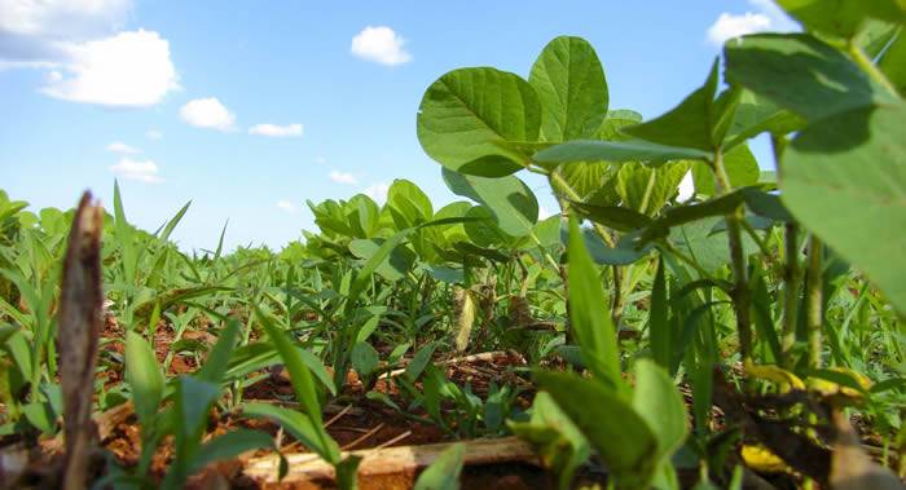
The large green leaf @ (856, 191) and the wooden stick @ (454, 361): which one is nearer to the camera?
The large green leaf
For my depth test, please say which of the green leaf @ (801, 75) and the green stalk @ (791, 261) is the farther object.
The green stalk
